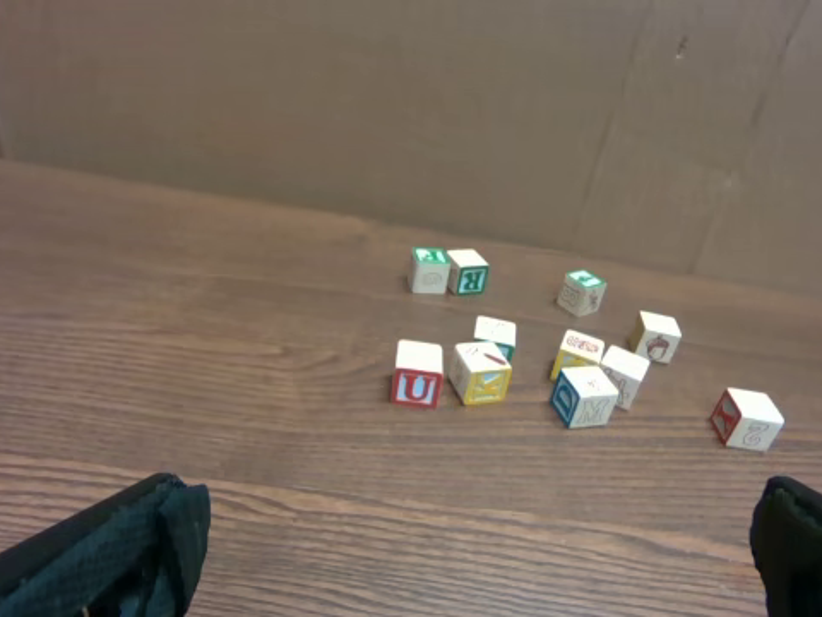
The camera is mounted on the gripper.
**Question:** what depth is the whitish bone cube at (656, 335) at
Measure in millimetres. Just the number.
**Answer:** 447

**Question:** Going 100 mm along the direction the fingers point: short of the whitish football cube at (749, 420) still? (Y/N)
**Answer:** Y

**Question:** Is it a move to the right to line the TCP up with the whitish football cube at (749, 420)? (Y/N)
**Answer:** Y

**Question:** If you want to line up with the whitish bone cube at (656, 335), is it a left or a right move?
**Answer:** right

